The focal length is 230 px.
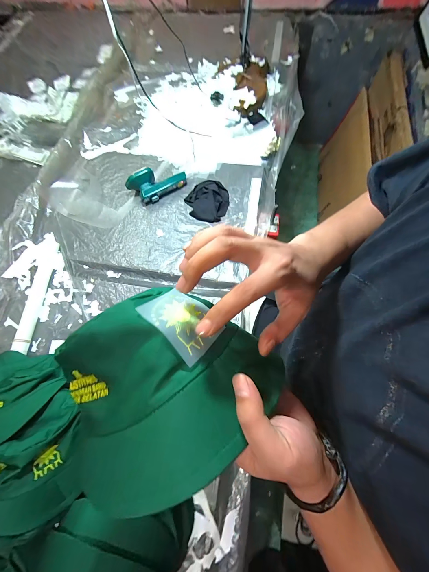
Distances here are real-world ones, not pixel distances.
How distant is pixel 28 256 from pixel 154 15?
150.2 centimetres

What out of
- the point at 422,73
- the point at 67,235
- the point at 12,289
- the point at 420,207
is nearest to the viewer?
the point at 420,207

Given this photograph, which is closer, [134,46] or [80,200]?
[80,200]

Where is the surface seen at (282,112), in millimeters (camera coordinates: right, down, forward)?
(239, -608, 802)

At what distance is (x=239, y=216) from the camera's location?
0.709 metres

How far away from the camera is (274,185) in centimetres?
81.1

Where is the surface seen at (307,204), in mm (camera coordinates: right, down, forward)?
(715, -630, 1766)

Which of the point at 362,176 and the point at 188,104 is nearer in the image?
the point at 188,104

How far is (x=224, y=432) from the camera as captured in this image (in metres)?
0.169

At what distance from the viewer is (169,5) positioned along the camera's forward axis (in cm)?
143.6

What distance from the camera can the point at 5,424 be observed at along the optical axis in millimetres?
413

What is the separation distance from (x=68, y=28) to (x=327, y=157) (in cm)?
159.4

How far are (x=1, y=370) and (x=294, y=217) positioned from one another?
5.844 feet

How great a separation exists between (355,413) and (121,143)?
3.441 feet

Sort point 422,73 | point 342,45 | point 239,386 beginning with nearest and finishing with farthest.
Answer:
1. point 239,386
2. point 422,73
3. point 342,45

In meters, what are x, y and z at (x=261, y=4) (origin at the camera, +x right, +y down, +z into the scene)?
(0.261, -1.576, 1.282)

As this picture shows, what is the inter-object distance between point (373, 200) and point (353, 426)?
29.0cm

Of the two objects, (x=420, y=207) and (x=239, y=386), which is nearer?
(x=239, y=386)

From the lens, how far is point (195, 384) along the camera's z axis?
17.7 cm

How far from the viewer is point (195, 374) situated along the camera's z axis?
0.594 feet

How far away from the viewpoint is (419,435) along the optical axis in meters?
0.159

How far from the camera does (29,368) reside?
1.581 feet

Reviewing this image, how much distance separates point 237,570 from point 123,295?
0.633m
